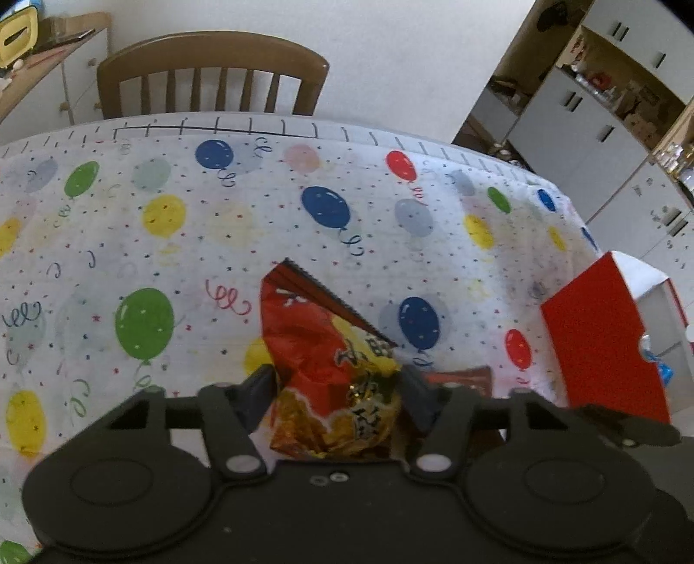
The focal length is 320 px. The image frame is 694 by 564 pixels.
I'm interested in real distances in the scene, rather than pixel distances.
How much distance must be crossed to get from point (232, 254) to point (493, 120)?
9.254ft

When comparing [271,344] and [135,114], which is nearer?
[271,344]

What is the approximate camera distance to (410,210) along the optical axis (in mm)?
317

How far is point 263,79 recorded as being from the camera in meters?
0.542

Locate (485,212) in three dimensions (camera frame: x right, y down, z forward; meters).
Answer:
(0.179, -0.102, 0.363)

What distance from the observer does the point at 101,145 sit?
0.241 metres

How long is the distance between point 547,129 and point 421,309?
2385 mm

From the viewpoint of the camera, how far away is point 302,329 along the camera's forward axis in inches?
5.72

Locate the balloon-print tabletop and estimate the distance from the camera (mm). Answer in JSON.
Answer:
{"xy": [182, 243], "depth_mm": 222}

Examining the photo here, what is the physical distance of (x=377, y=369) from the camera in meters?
0.141

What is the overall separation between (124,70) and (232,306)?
54.6 cm

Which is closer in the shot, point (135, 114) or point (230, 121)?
point (230, 121)

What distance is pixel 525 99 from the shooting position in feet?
6.188

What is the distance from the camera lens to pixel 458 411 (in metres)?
0.081

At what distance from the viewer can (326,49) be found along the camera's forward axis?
2.519 ft

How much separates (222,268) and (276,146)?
6.37 inches

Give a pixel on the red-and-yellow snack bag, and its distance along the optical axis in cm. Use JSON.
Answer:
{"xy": [321, 355], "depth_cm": 14.0}

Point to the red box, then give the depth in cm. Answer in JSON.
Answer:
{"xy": [603, 342], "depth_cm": 22.4}

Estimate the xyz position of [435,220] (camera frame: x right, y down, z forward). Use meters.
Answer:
(0.099, -0.078, 0.321)

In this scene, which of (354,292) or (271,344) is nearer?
(271,344)
